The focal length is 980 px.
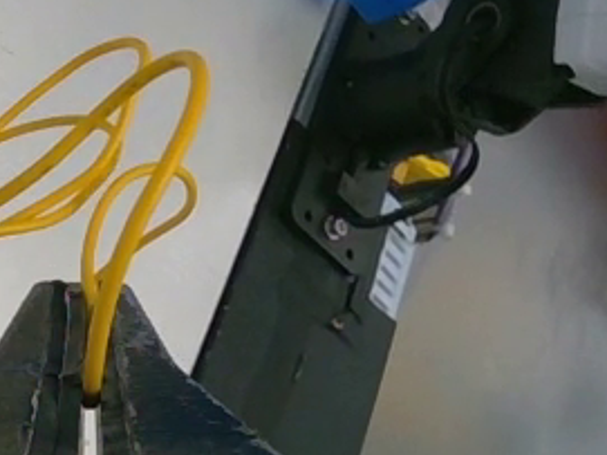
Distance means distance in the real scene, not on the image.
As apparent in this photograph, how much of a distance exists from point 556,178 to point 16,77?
1.643 ft

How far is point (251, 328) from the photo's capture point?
534mm

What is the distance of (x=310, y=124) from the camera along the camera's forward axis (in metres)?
0.588

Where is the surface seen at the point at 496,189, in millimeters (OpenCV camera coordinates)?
(135, -30, 743)

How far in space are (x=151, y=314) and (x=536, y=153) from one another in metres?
0.414

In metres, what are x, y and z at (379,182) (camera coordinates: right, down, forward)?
(0.044, -0.030, 0.618)

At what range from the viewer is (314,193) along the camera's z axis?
57.8 cm

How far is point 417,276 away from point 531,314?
0.456 ft

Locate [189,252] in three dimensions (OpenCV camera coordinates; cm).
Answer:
(-6.0, 1.2, 50.7)

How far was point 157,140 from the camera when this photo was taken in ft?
1.637

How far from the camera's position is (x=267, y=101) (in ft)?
1.856

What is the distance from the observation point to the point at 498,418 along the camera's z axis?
707mm

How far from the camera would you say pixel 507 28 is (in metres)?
0.532

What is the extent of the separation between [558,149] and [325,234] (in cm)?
31.1

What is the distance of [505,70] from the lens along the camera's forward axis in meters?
0.533

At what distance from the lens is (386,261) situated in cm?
63.1
